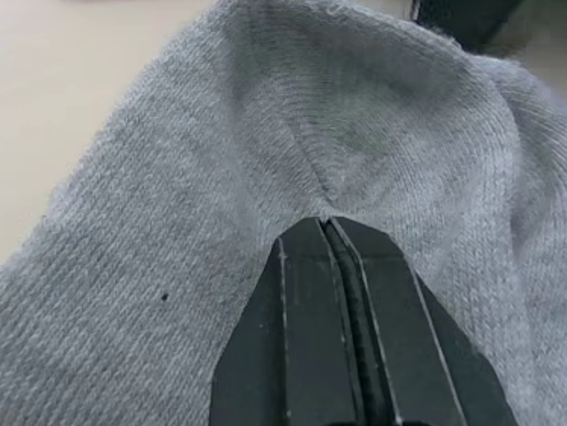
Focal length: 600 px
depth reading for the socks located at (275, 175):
11.2 cm
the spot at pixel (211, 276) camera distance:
8.9 cm
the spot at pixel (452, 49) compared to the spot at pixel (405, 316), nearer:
The spot at pixel (405, 316)
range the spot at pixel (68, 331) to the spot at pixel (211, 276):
2.3 cm
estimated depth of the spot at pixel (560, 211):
10.6 cm
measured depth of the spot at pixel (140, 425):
7.3 cm
